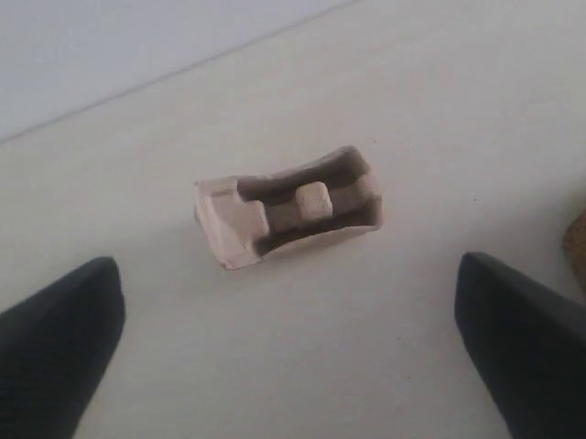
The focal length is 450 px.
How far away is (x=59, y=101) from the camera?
37.8 centimetres

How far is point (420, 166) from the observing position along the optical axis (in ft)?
1.219

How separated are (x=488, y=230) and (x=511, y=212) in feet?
0.079

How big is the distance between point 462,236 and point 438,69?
0.151m

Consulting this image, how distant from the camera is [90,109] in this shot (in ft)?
1.321

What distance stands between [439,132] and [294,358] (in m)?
0.218

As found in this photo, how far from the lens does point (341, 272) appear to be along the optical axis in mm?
347

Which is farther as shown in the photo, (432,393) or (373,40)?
(373,40)

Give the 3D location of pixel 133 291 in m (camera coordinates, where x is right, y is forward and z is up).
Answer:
(-0.122, 0.350, -0.071)

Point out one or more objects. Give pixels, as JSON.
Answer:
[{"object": "tray", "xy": [288, 207]}]

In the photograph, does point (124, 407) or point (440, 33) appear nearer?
point (124, 407)

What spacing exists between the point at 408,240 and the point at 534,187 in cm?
11.0

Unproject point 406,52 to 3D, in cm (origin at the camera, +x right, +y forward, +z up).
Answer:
(10.4, 40.8, 13.2)

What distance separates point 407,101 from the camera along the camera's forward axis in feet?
1.286

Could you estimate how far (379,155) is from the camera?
0.377m

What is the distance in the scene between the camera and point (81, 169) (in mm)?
384

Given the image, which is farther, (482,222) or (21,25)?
(482,222)

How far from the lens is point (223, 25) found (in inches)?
14.63
